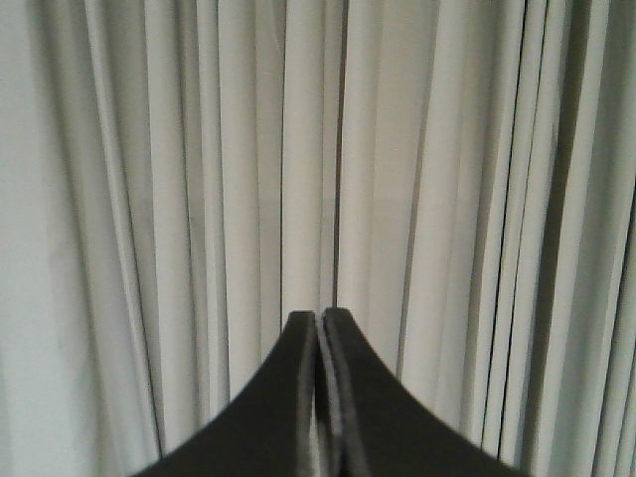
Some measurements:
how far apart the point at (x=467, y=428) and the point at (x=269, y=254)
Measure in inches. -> They're about 21.4 inches apart.
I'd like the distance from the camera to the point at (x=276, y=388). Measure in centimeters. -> It's about 8.0 centimeters away.
